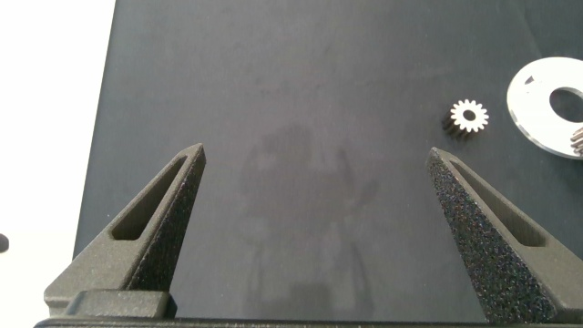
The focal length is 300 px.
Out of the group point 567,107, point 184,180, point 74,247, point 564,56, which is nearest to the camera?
point 184,180

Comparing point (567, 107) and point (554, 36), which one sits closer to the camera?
point (567, 107)

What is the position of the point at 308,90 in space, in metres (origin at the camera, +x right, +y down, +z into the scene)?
(0.023, -0.097, 0.392)

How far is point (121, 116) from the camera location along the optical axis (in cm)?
38.7

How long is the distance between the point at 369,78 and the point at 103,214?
37.2 cm

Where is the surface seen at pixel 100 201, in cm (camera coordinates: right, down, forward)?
(-22.7, 4.5, 35.0)

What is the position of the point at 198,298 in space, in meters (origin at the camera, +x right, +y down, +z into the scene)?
(-0.099, 0.143, 0.313)

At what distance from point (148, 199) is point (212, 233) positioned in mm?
258

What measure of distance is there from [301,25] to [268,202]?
0.863ft

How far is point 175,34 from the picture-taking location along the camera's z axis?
43.0cm

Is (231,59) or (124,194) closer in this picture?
(124,194)

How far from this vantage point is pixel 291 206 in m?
0.342

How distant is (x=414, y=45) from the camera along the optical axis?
0.411 m

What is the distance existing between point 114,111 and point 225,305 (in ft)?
0.940

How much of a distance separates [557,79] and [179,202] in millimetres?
486

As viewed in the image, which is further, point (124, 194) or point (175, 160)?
point (124, 194)

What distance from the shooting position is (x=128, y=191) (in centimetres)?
35.2

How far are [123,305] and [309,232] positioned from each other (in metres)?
0.281

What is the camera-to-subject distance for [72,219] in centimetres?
34.5

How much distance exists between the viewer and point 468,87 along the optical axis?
1.265ft

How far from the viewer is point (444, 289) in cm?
30.7

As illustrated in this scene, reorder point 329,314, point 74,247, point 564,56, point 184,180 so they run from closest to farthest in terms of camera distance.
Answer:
1. point 184,180
2. point 329,314
3. point 74,247
4. point 564,56

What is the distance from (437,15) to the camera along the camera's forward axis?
1.406 feet
